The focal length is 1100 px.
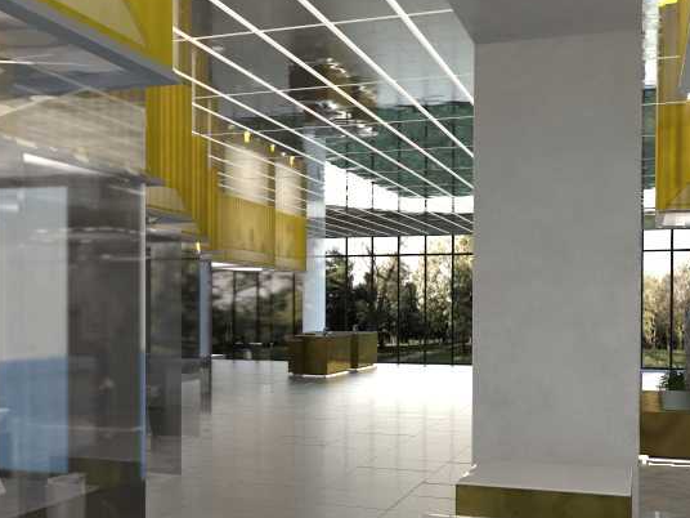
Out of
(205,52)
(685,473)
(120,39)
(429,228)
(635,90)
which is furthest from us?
(429,228)

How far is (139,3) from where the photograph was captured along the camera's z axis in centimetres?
594

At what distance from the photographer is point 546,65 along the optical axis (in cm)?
1224

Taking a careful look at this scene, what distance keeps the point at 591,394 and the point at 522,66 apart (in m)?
3.48

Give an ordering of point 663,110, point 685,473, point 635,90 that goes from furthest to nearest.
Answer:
point 663,110
point 685,473
point 635,90

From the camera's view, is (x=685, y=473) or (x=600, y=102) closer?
(x=600, y=102)

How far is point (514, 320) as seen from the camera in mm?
12197

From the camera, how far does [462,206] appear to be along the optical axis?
37939 millimetres

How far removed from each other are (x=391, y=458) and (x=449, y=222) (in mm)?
26055

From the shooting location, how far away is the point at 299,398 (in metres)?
31.2

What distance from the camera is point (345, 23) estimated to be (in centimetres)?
1341

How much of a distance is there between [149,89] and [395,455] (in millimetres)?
10067

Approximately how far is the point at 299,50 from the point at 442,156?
1102 cm

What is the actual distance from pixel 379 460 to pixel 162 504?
5662 mm

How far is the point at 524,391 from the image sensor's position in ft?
39.8

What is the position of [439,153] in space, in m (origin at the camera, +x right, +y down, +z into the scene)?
(1.95, -2.24, 24.93)

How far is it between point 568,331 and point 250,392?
22007 millimetres

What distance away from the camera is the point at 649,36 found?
14.8 meters

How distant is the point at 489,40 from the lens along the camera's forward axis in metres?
12.2

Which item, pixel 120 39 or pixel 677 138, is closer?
pixel 120 39

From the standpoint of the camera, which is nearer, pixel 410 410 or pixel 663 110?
pixel 663 110

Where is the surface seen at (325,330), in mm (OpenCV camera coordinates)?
(-840, 2794, 43622)

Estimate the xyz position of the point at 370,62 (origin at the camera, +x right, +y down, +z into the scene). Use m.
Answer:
(0.30, -2.69, 15.73)
